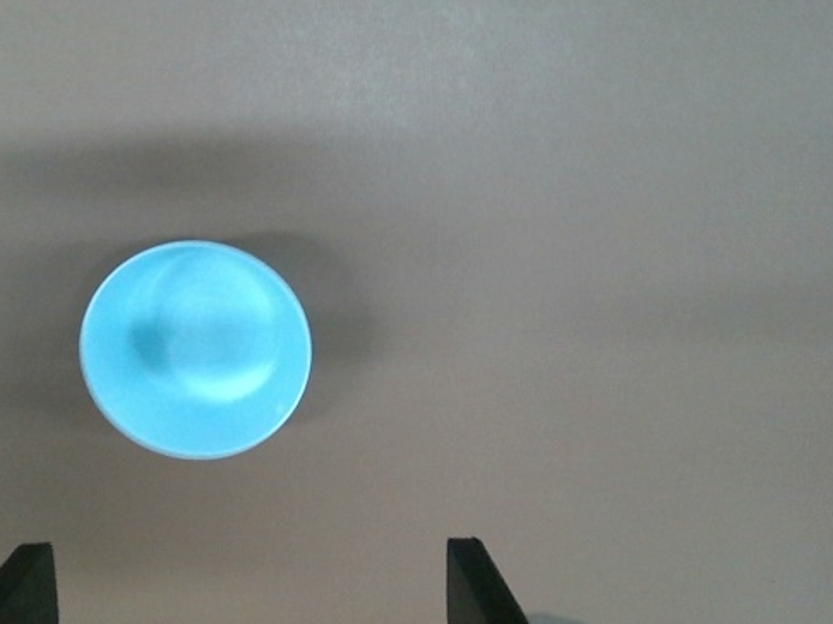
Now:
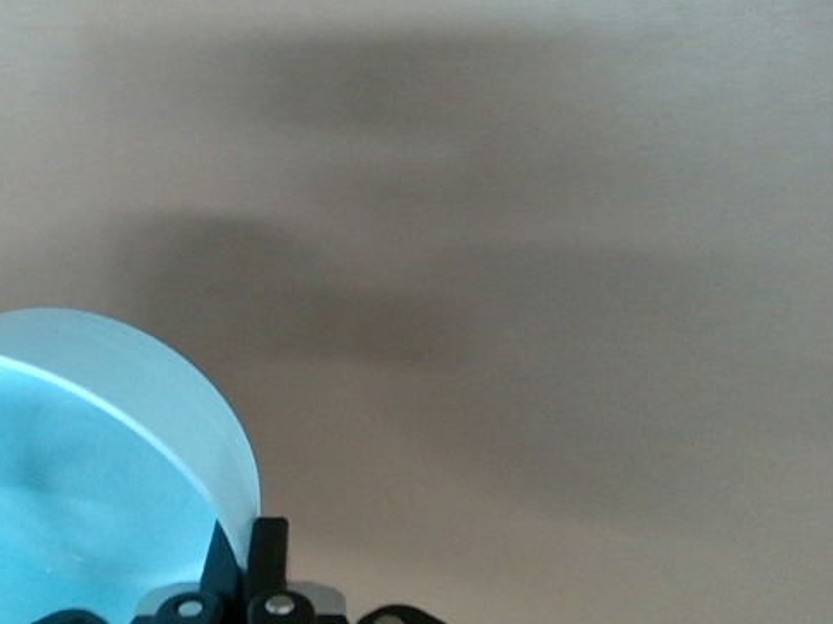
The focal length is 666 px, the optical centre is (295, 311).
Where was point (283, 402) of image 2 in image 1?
[41, 355]
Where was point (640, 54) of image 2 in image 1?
[240, 69]
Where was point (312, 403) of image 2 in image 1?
[65, 352]
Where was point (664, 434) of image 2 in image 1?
[311, 323]
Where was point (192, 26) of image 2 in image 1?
out of view
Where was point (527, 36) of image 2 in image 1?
[169, 61]
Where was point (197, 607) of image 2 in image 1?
on the gripper
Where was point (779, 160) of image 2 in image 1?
[333, 129]
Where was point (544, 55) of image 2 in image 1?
[182, 73]
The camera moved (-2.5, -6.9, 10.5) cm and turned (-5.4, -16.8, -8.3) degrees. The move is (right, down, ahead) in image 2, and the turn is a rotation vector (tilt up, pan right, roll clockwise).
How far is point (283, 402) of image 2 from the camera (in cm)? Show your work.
Match in image 1: (41, 355)
Lens distortion: small
Corrected for the turn = (41, 355) rotated by (5.4, 16.8, 8.3) degrees = (248, 270)
Shift in y = 270 − 402 = -132 px
Pixels from centre = 270 − 311 = -41 px
Depth = (focal length × move down − pixels from centre × move ahead) / shift = (666 × (-6.9) − (-41) × 10.5) / (-132) = (-4595.4 − (-430.5)) / (-132) = -4164.9 / (-132) = 31.6 cm
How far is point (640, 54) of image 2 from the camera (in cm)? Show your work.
Match in image 1: (240, 69)
Lens distortion: small
Corrected for the turn = (240, 69) rotated by (5.4, 16.8, 8.3) degrees = (482, -4)
Shift in x = 482 − 640 = -158 px
Pixels from centre = 482 − 295 = 187 px
Depth = (focal length × move right − pixels from centre × move ahead) / shift = (666 × (-2.5) − 187 × 10.5) / (-158) = (-1665 − 1963.5) / (-158) = -3628.5 / (-158) = 23.0 cm
